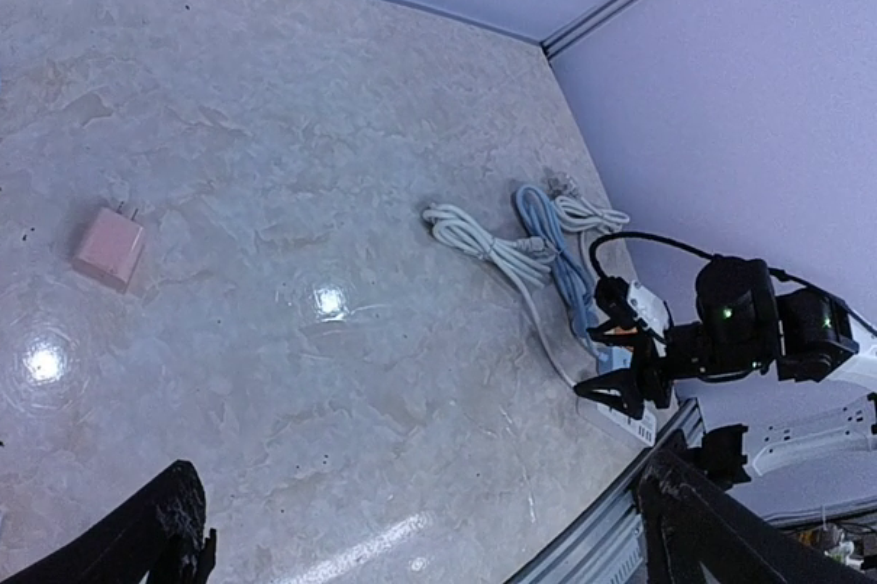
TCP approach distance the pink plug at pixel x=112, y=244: 8.2in.
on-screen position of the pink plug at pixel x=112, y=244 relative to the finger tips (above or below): Above.
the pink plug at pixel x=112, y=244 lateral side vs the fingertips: Left.
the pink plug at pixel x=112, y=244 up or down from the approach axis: Down.
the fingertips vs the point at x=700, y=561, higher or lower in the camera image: Higher.
